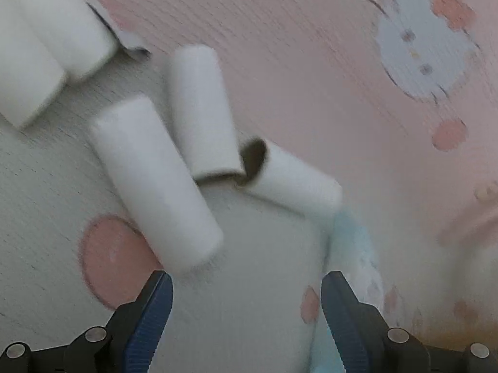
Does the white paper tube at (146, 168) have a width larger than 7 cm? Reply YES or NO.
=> NO
